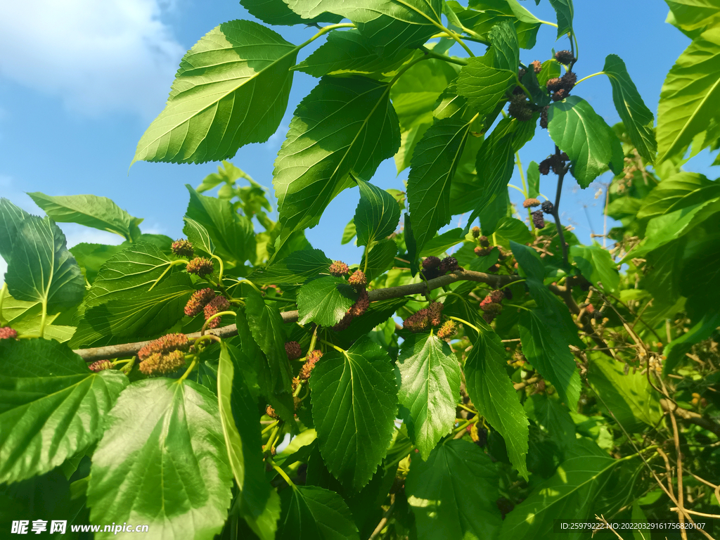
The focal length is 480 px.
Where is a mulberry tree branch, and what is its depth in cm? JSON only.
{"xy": [293, 317], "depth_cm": 25.9}
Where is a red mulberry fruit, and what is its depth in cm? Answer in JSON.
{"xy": [165, 346], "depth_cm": 20.3}
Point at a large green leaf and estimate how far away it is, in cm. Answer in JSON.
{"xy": [332, 146], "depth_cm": 25.3}
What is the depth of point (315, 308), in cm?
21.9
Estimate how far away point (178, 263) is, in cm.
24.9
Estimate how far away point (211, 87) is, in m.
0.24
